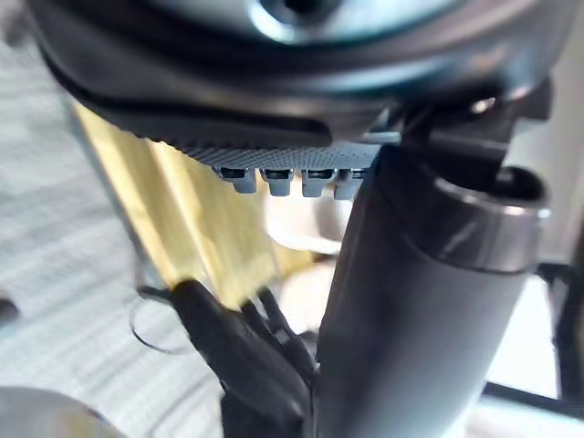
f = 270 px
Operator: Is it the case that the surface at x=105, y=251 lies farther from the camera than the surface at x=34, y=137? (yes/no)
Robot: yes
Operator: I'd like to know the distance between the surface at x=34, y=137 and the surface at x=65, y=162. Report lengths in mm. Just the number.
Robot: 61
Operator: I want to know how far the surface at x=226, y=335 is from the camera. Report lengths in mm. Just the number.
Robot: 135
